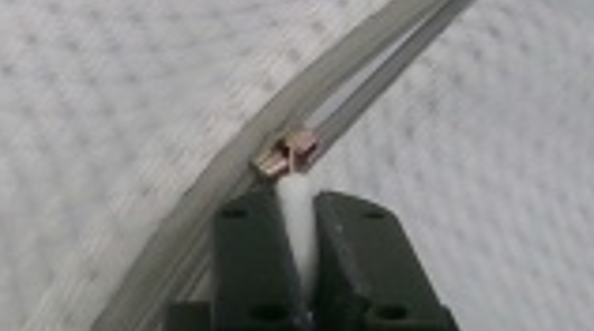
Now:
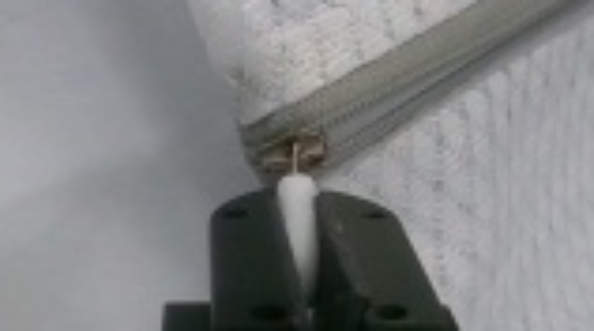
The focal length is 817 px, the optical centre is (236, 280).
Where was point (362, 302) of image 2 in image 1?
on the gripper
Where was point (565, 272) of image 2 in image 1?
out of view
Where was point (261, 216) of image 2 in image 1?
on the gripper
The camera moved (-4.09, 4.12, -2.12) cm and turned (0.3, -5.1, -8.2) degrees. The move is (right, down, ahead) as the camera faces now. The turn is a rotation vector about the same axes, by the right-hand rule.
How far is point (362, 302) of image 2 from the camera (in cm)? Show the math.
In image 1: it moves with the camera, so can't triangulate
Depth ≈ 8.5 cm
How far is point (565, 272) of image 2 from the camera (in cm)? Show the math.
In image 1: out of view, so can't triangulate
Depth ≈ 19.2 cm
